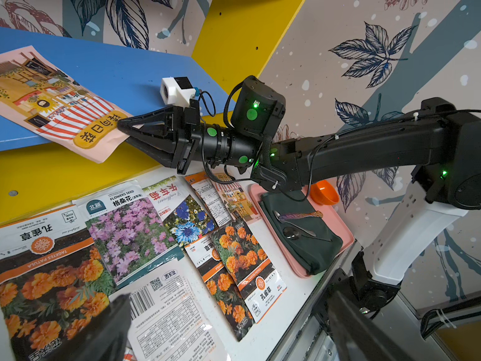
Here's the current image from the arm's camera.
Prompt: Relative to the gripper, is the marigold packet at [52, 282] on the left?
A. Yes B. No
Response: A

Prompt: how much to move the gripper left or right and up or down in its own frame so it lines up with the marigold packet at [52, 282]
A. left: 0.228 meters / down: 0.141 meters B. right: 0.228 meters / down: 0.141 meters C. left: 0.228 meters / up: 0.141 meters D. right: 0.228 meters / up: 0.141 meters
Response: A

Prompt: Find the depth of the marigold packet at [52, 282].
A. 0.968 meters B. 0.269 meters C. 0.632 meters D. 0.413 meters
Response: B

